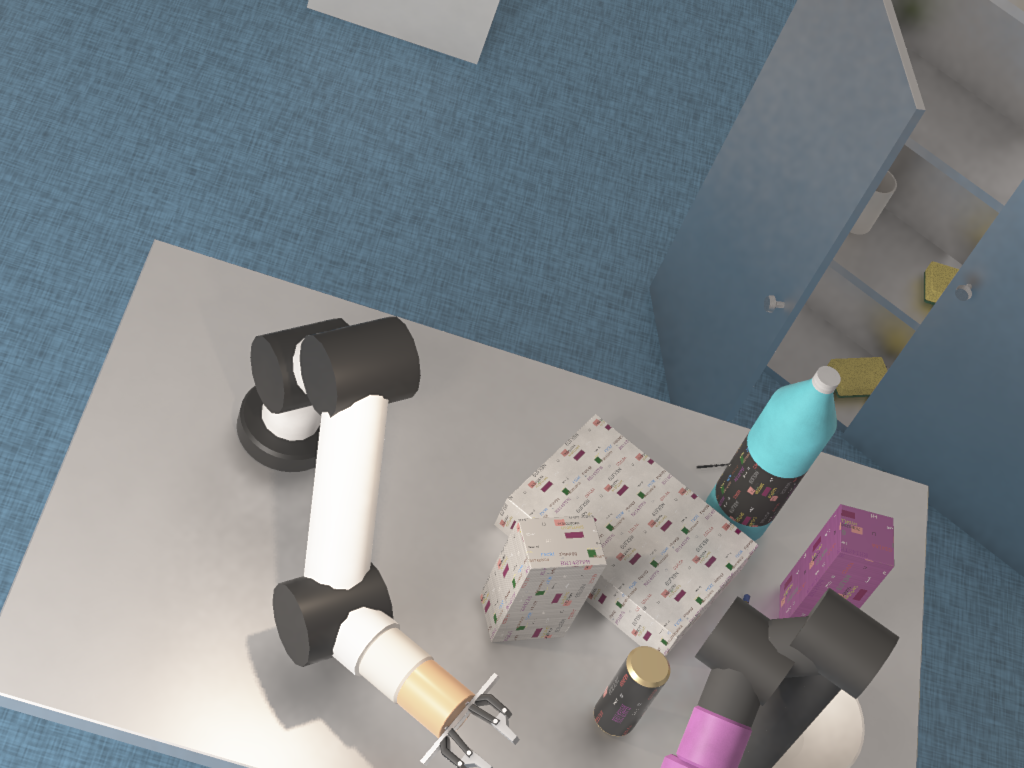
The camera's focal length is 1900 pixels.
What distance separates pixel <798, 325> from the camera? Roughly is fine. Don't use digits.

three hundred sixty-four centimetres

How far is pixel <62, 679> to the can @ <632, 690>? Roughly is fine. Don't use digits.

sixty-four centimetres

what depth is the can @ <632, 690> at
Roughly is fine. Don't use digits.

two hundred eighteen centimetres

What's the camera depth reading for the box @ <638, 533>? Roughly is fine. Don't use digits.

two hundred thirty-seven centimetres

Looking at this photo, what's the depth of pixel <673, 726>? Roughly is fine. Don't use digits.

two hundred thirty centimetres

